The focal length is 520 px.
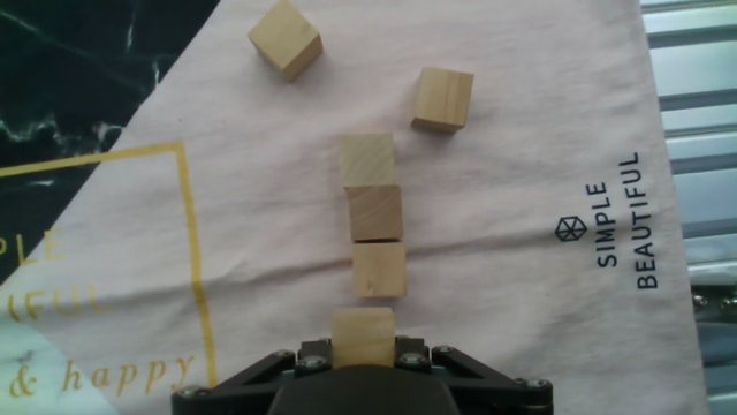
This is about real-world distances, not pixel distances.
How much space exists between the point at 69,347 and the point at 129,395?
1.83 inches

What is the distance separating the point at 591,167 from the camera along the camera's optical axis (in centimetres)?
31.7

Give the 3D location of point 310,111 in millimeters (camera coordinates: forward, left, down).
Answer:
(320, 38, -56)

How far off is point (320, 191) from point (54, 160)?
0.163m

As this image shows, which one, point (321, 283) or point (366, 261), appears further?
point (321, 283)

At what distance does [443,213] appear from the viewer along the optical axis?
12.51 inches

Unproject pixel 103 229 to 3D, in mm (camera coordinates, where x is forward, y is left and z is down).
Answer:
(317, 163, 16)

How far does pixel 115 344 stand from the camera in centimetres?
31.5

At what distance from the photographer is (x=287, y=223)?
1.041 ft

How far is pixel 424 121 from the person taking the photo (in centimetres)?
29.9

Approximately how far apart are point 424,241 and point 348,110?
0.093 meters

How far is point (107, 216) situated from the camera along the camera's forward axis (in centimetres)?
31.7

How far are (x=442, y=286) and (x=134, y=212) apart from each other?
0.193 metres

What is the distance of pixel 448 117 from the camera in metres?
0.293

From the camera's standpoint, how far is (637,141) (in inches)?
12.39

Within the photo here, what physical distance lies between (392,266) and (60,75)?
0.234 m

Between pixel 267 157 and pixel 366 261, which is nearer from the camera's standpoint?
pixel 366 261

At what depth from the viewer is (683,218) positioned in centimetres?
32.2

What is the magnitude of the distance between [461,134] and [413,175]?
0.127 ft

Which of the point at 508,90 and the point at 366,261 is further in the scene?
the point at 508,90

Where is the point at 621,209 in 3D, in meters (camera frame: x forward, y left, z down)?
(0.313, -0.149, 0.004)
